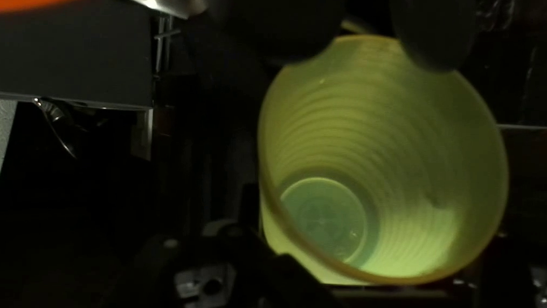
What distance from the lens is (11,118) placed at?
513mm

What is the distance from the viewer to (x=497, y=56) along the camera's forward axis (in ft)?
0.74

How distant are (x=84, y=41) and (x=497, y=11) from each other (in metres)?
0.33

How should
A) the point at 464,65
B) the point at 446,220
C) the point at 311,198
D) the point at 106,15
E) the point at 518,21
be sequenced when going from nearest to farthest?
the point at 446,220 → the point at 311,198 → the point at 518,21 → the point at 464,65 → the point at 106,15

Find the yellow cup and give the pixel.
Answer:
[392, 154]

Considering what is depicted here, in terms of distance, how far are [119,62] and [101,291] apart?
591mm

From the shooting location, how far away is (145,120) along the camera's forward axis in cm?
74.4

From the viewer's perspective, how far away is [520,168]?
0.702ft

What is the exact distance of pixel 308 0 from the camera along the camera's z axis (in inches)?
3.28

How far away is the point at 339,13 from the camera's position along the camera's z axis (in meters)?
0.09

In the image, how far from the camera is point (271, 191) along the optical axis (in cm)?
12.7

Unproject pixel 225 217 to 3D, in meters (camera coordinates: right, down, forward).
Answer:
(-0.037, 0.049, 0.303)

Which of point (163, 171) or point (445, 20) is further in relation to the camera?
point (163, 171)

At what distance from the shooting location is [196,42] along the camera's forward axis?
0.823 feet

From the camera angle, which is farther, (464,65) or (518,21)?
(464,65)

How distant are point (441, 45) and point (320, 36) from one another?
5.2 centimetres

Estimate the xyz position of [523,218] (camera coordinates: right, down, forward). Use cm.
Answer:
(13.3, 3.4, 21.3)

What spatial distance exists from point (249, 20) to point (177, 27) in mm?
310
